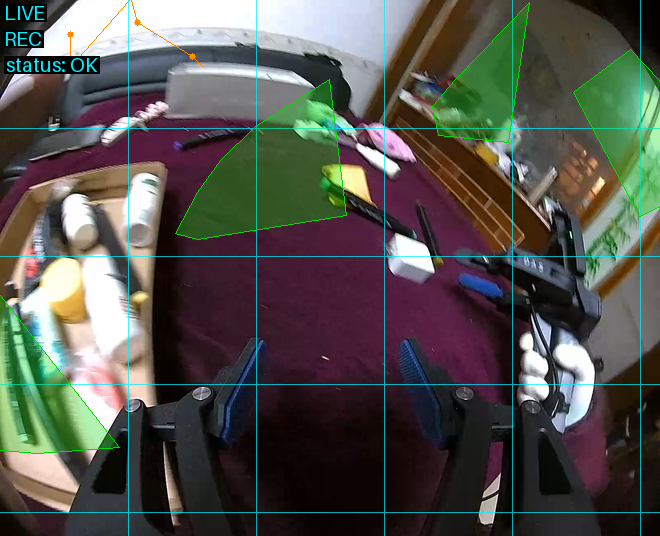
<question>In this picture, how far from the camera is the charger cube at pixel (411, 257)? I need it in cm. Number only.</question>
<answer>29.7</answer>
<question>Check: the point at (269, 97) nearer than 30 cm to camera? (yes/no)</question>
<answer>no</answer>
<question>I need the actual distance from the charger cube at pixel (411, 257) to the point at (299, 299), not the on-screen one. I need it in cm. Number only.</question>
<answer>14.9</answer>
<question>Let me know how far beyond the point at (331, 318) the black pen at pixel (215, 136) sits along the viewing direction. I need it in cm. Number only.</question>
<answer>11.4</answer>
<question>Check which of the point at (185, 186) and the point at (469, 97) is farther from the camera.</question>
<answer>point at (469, 97)</answer>
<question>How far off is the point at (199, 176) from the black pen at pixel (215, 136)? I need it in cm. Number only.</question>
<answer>12.1</answer>
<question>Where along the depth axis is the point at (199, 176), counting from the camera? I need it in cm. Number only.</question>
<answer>28.5</answer>
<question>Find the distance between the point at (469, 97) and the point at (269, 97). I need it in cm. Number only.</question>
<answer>129.2</answer>
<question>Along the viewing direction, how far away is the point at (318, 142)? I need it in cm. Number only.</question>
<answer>46.6</answer>
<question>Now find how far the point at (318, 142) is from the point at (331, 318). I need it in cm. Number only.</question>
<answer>39.6</answer>
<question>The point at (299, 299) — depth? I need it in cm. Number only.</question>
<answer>23.1</answer>
